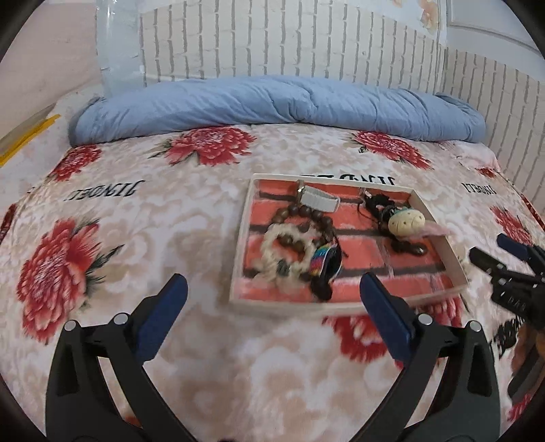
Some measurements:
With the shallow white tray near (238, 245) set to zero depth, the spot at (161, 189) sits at 133 mm.
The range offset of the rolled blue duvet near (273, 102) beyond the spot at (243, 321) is 414 mm.
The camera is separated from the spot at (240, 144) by 549 mm.
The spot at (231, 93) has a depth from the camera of 608 mm.
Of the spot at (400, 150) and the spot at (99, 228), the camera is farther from the spot at (400, 150).
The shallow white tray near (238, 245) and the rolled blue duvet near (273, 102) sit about 556 mm from each other.
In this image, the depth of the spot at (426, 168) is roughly 513 mm.
